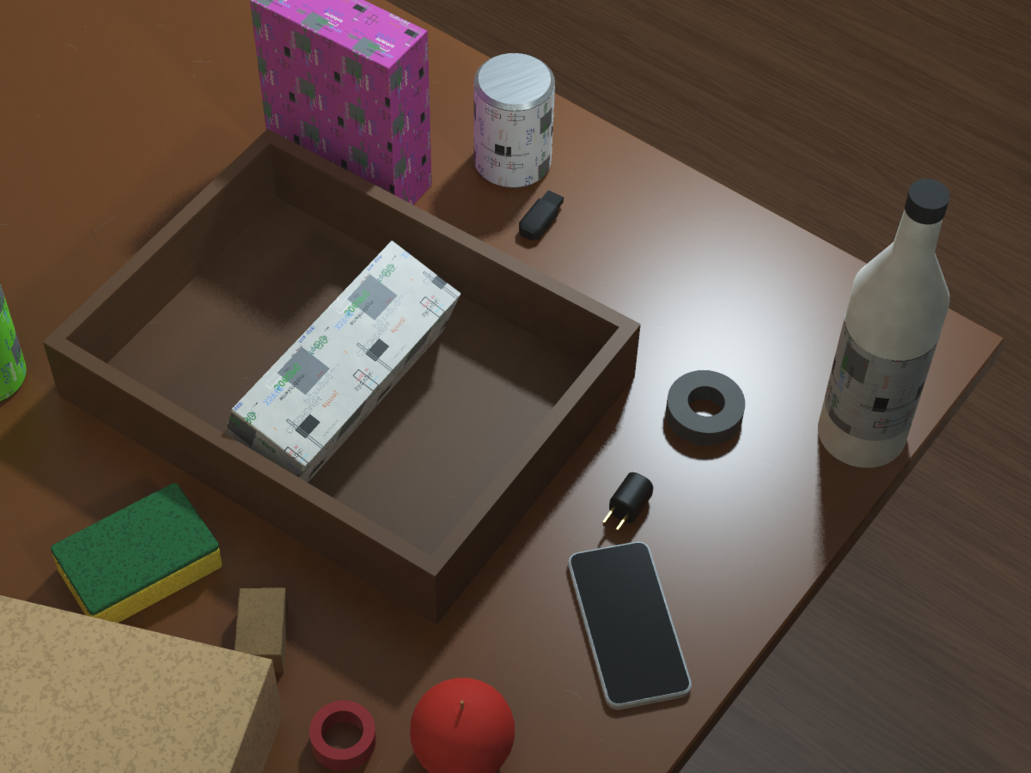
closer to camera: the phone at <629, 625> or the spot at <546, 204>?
The phone at <629, 625>.
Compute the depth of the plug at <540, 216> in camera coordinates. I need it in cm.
175 centimeters.
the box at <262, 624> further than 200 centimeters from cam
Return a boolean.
False
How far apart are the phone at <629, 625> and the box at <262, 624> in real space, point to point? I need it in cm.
29 centimeters.
